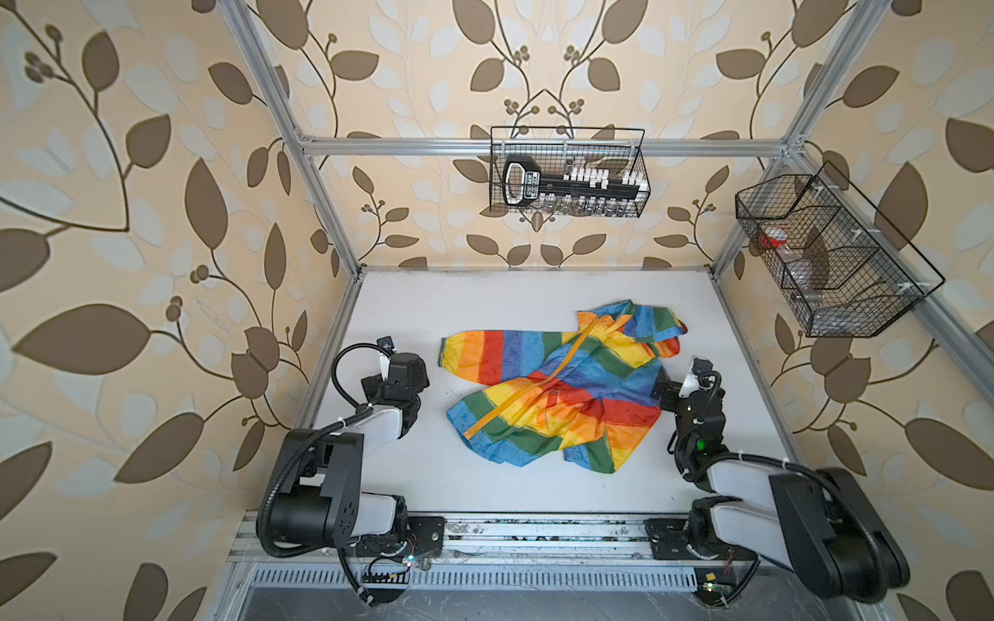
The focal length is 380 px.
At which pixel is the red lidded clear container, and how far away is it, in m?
(773, 237), 0.819 m
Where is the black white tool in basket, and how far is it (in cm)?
(524, 183), 84.9 cm
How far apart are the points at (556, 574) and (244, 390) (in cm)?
71.2
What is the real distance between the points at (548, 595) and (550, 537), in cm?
9.4
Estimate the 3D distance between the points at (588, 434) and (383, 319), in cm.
65.0
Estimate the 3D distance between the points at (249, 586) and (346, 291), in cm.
78.1
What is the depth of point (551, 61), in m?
0.80
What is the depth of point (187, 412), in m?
0.65
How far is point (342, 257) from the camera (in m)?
1.19
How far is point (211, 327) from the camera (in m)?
0.70
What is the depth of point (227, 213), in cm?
72.9
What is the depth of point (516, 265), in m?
1.26
